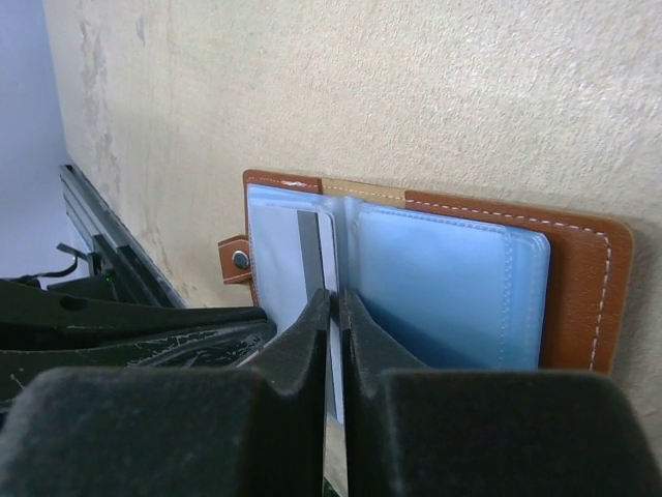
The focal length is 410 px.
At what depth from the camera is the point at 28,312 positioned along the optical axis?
14.2 centimetres

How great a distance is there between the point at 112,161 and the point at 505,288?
39.4 centimetres

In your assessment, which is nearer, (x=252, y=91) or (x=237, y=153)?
(x=252, y=91)

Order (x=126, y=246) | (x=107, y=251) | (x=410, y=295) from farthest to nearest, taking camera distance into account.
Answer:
(x=107, y=251) → (x=126, y=246) → (x=410, y=295)

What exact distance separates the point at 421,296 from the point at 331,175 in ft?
0.19

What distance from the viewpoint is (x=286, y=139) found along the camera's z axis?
16.7cm

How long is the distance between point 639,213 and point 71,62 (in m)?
0.52

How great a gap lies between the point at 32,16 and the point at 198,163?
46.2cm

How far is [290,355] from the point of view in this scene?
3.37 inches

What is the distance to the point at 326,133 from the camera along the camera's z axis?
0.15m

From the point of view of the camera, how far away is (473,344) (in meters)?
0.11

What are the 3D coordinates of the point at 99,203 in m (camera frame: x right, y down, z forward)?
(-0.283, -0.060, 0.479)

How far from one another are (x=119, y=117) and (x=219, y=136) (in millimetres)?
182

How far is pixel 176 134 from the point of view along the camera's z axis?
25.3cm

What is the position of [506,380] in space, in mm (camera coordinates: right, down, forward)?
(14, 11, 34)

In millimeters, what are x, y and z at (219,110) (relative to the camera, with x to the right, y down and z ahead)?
(-60, -72, 204)

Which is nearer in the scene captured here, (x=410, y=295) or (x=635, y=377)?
(x=635, y=377)

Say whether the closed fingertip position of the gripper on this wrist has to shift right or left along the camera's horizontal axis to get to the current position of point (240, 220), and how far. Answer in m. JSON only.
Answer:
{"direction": "left", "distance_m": 0.049}

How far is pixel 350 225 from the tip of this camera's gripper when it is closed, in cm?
2.8

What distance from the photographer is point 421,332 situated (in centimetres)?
12.3

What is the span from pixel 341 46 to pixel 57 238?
2.167 feet

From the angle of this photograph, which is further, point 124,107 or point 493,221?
point 124,107

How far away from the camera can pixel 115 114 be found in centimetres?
34.4

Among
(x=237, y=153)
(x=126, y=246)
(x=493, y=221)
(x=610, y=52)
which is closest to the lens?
(x=610, y=52)

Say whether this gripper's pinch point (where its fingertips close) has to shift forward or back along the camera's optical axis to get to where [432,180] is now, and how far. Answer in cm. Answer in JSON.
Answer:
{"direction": "back", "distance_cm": 3.2}

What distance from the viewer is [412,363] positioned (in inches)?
3.17

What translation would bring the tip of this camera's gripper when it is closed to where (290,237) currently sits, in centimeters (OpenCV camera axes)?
(-1.8, -2.2, 1.2)
